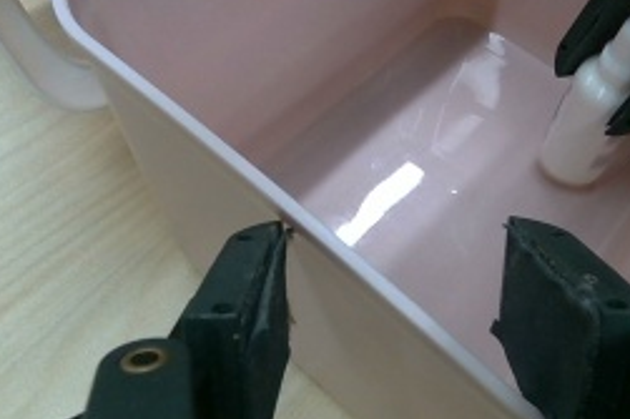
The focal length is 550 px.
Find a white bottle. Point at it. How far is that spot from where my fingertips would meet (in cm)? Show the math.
Where the fingertips would meet: pixel (403, 254), depth ≈ 11.2 cm
White bottle: pixel (578, 149), depth ≈ 23.0 cm
Forward = object depth - fingertip depth = 23.0 - 11.2 = 11.8 cm
Right of the fingertips ≈ 8.6 cm
Down from the fingertips ≈ -3.8 cm
Straight-line distance = √(forward² + right² + down²) = √(11.8² + 8.6² + (-3.8)²) = 15.1 cm
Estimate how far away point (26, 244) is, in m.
0.223
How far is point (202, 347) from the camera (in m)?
0.068
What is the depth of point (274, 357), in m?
0.084
